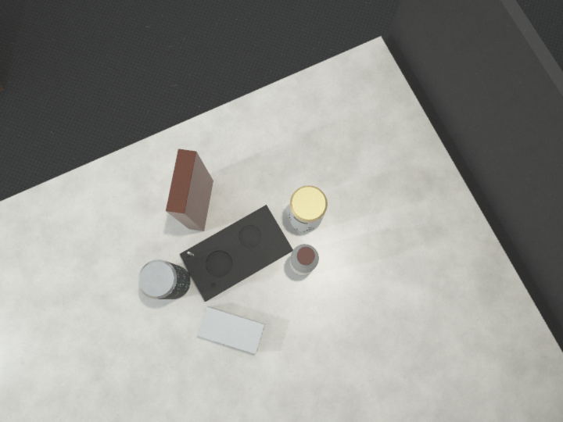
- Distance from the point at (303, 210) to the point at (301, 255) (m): 0.083
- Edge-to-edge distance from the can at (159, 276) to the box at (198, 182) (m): 0.074
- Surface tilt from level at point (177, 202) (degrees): 0
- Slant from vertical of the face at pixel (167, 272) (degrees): 89
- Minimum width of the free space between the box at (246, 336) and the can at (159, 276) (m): 0.051
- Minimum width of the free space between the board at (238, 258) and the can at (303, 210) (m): 0.024
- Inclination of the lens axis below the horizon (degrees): 78
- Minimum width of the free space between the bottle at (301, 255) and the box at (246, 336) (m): 0.111
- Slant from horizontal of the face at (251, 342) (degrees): 0
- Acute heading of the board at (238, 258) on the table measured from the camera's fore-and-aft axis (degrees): 61
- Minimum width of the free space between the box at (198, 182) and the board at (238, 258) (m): 0.018
